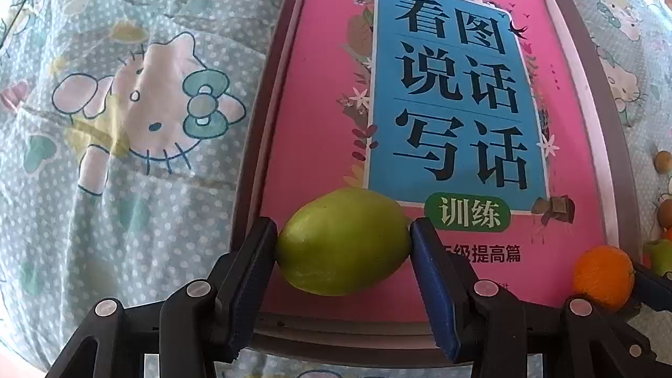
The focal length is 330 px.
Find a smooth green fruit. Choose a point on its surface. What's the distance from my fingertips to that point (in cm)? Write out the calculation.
Where the fingertips would meet: pixel (345, 226), depth ≈ 13.1 cm
Smooth green fruit: pixel (344, 240), depth ≈ 10.5 cm
Forward = object depth − fingertip depth = 10.5 − 13.1 = -2.6 cm
Right of the fingertips ≈ 0.0 cm
Down from the fingertips ≈ -0.2 cm
Straight-line distance = √(forward² + right² + down²) = √((-2.6)² + 0.0² + (-0.2)²) = 2.6 cm
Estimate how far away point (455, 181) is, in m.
0.17
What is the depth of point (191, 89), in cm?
16.7
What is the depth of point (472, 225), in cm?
15.6
